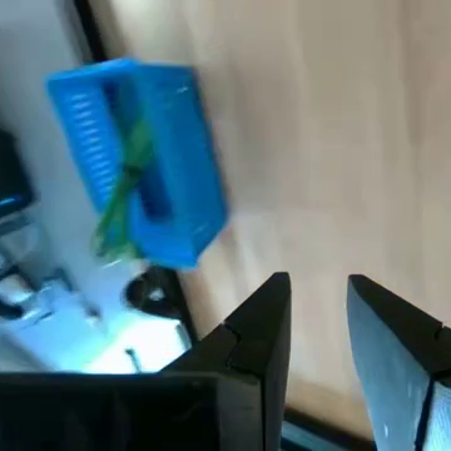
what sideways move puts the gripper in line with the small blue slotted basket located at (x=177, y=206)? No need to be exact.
3 inches left

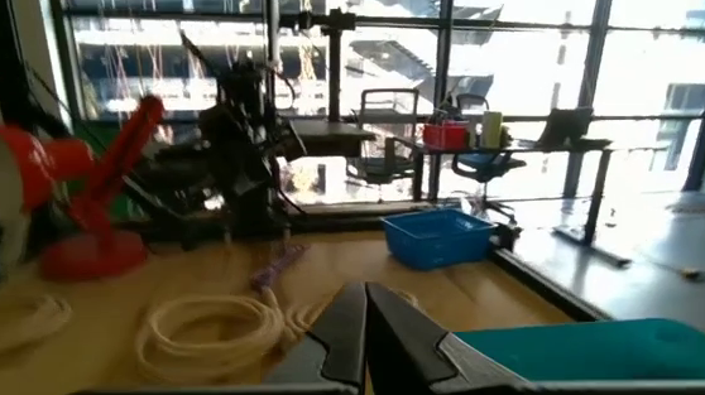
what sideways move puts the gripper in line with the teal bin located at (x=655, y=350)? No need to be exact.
10 inches right

